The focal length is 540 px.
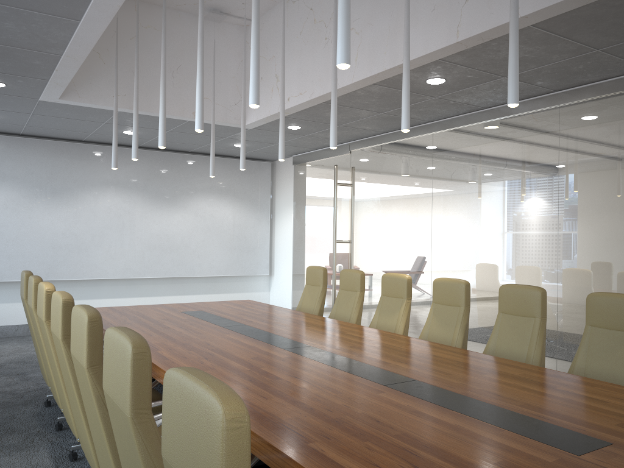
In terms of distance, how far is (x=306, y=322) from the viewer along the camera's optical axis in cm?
563

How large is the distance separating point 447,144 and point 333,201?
2620mm

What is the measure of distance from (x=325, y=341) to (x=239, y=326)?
1.11 metres

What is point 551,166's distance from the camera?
629cm

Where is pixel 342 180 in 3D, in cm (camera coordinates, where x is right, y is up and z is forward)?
(56, 98, 978)

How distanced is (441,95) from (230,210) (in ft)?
19.7

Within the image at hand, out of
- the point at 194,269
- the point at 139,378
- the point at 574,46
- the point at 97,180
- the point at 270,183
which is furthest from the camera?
the point at 270,183

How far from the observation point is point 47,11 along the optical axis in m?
4.21

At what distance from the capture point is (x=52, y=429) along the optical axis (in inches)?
193

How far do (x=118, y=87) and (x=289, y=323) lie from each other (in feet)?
13.5

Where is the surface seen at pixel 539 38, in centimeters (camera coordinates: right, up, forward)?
(194, 166, 460)

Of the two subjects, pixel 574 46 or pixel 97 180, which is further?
pixel 97 180

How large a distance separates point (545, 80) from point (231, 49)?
454 cm

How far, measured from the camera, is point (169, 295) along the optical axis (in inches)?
428

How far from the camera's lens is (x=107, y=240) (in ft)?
32.9

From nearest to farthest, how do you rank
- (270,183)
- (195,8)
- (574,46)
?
(574,46) < (195,8) < (270,183)

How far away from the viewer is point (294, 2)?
7.06 metres

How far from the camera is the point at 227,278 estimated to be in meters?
11.5

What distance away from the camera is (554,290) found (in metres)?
6.23

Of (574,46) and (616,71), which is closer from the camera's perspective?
(574,46)

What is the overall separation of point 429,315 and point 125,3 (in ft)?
18.8

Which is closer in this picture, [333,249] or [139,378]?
[139,378]

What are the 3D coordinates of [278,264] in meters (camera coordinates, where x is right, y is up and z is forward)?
(-0.74, -0.66, 11.81)
